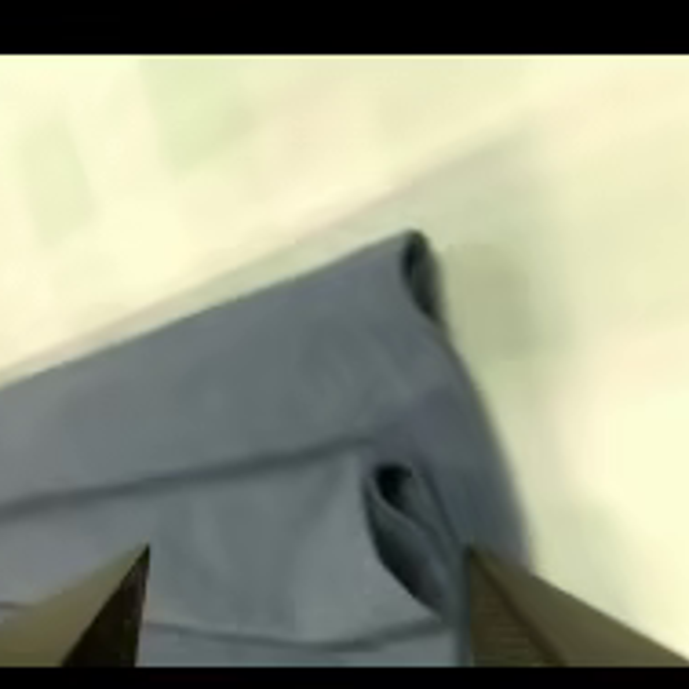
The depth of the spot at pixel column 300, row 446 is 27 centimetres.
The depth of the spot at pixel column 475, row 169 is 23 centimetres.
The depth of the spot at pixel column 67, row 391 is 32 centimetres.
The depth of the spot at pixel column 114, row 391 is 31 centimetres.
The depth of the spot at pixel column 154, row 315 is 31 centimetres.
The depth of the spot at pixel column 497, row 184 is 22 centimetres.
